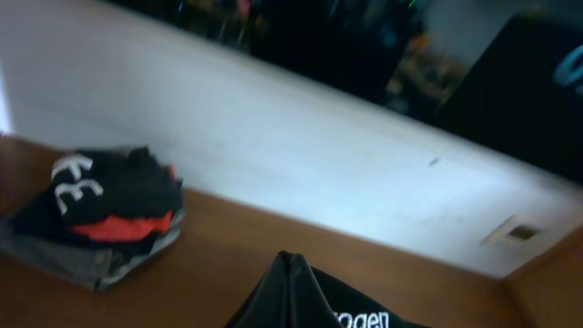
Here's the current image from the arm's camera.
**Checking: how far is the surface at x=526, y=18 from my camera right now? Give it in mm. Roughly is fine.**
636 millimeters.

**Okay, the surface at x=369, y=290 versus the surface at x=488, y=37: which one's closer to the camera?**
The surface at x=488, y=37.

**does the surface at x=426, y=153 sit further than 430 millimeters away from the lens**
Yes.

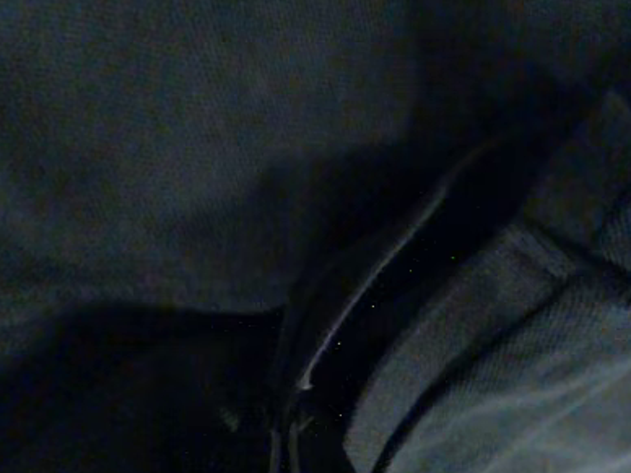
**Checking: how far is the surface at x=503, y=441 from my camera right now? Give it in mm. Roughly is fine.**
141 millimeters.

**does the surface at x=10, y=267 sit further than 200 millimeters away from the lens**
No.

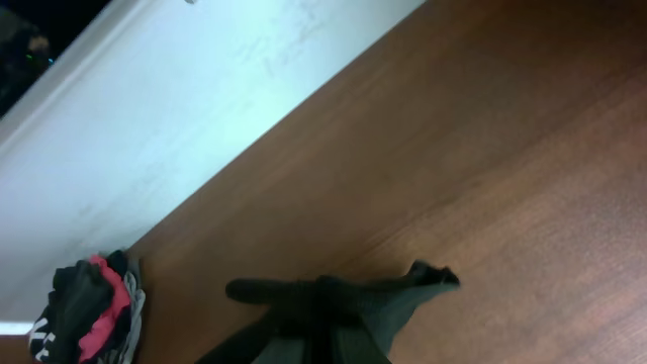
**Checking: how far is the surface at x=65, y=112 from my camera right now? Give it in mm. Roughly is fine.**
594 millimeters.

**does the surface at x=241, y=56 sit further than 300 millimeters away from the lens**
Yes.

